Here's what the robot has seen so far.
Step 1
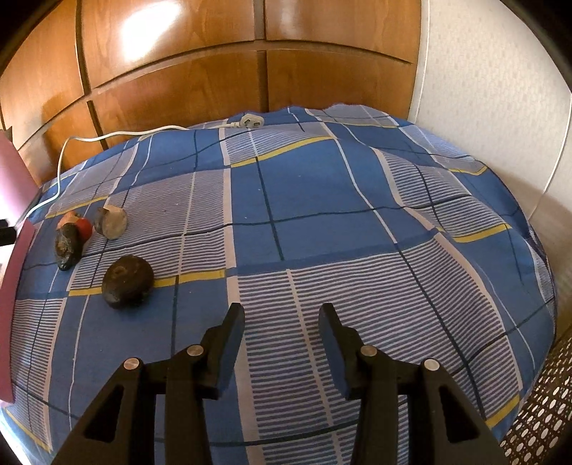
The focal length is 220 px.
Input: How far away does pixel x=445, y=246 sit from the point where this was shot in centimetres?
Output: 14.2 centimeters.
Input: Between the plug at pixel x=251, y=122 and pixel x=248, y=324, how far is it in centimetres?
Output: 30.0 centimeters.
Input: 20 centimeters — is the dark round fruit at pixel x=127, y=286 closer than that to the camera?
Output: Yes.
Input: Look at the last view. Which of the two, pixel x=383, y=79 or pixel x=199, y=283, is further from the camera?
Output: Pixel x=383, y=79.
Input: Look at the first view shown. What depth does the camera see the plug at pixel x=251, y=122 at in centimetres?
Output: 29.8 centimeters.
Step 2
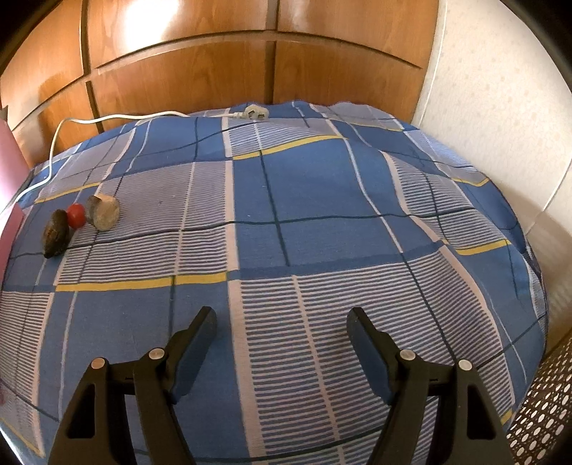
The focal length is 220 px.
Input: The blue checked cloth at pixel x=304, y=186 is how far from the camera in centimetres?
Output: 20.1 centimeters.
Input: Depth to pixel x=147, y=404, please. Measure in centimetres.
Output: 4.3 centimeters.
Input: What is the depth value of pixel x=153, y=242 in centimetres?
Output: 14.8 centimeters.
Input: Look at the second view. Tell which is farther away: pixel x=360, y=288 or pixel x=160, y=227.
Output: Pixel x=160, y=227.
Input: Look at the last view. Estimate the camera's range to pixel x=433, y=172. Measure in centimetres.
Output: 26.5 centimeters.
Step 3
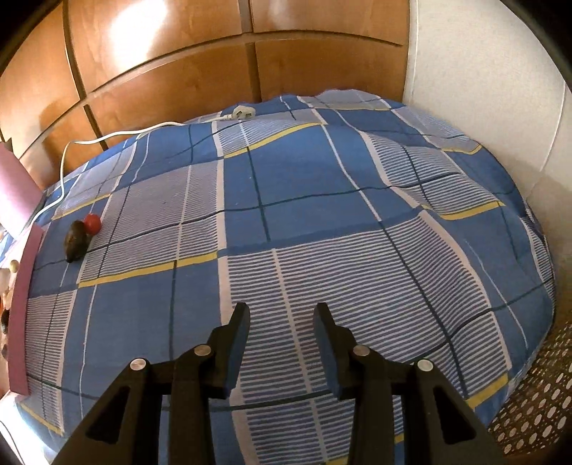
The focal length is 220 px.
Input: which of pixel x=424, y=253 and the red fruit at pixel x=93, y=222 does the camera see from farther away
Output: The red fruit at pixel x=93, y=222.
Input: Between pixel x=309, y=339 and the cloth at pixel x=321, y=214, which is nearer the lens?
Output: Pixel x=309, y=339.
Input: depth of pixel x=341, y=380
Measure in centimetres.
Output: 6.2 centimeters.
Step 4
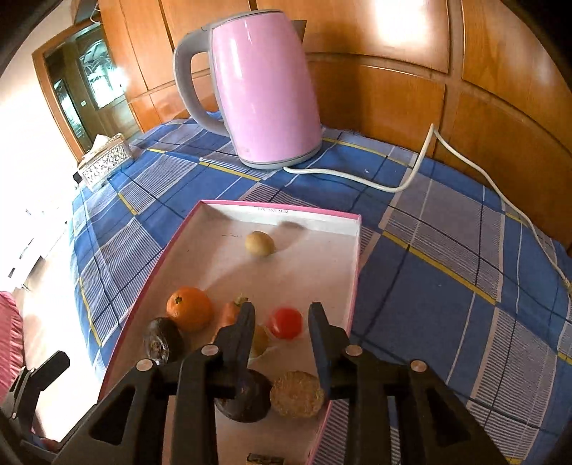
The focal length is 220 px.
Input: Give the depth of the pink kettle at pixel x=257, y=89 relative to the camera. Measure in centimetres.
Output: 22.1 centimeters.
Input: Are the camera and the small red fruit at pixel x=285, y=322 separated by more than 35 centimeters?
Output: No.
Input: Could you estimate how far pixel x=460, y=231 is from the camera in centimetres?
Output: 20.3 centimeters.
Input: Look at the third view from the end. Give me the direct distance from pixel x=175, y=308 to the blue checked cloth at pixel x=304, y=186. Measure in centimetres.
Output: 15.2 centimeters.
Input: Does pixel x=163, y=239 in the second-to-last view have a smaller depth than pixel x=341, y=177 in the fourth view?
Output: Yes.
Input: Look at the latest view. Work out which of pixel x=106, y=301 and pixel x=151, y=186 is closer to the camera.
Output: Pixel x=106, y=301.
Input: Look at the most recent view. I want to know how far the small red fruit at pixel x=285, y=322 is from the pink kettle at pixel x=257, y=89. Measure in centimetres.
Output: 26.3 centimeters.
